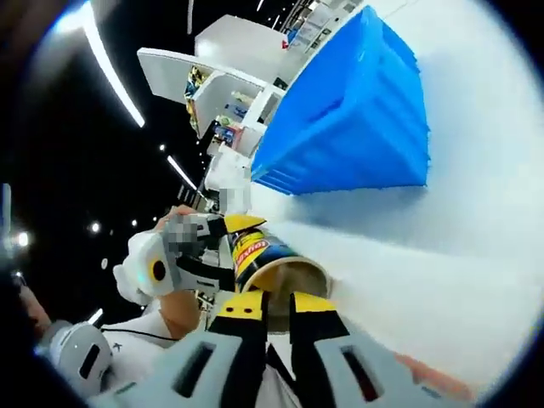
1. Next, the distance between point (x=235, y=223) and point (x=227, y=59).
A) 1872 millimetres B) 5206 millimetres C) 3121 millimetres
C
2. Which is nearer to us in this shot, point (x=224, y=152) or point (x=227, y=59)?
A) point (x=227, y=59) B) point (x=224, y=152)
B
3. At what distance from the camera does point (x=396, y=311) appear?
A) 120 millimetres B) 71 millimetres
B
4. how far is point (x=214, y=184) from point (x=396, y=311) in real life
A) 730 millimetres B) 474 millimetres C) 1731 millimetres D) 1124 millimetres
D
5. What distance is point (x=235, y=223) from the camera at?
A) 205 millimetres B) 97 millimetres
A
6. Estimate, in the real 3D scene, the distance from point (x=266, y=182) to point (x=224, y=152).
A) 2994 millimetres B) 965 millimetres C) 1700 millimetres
B
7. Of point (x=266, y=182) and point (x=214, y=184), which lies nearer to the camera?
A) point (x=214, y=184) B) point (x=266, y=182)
B
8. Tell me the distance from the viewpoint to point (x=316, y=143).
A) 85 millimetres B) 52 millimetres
A
